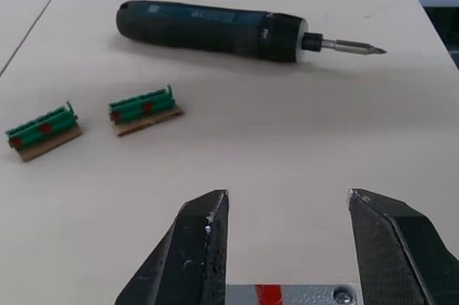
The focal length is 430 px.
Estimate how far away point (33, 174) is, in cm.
28.8
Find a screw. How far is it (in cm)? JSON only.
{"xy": [342, 295], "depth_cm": 16.7}
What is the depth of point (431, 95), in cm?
33.3
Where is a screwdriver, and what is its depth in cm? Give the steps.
Position in the image: (273, 36)
Edges: (117, 17), (383, 50)
Apparent size = √((383 − 117)² + (50 − 17)²) = 268 px
True size ≈ 23.6 cm
Distance from the camera = focal length × true size ÷ apparent size = 430 × 23.6 ÷ 268 = 37.9 cm
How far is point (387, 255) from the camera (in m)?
0.07
